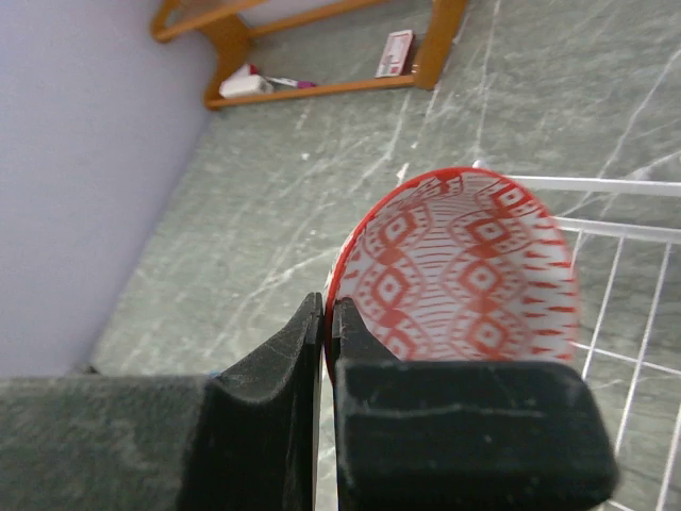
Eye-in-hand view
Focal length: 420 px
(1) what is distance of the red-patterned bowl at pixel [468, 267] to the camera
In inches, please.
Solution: 7.8 inches.
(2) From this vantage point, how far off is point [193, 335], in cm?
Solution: 59.7 centimetres.
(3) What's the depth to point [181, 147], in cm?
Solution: 82.8 centimetres.
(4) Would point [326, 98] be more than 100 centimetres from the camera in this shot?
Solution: No.
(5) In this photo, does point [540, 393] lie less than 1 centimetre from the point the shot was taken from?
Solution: No.
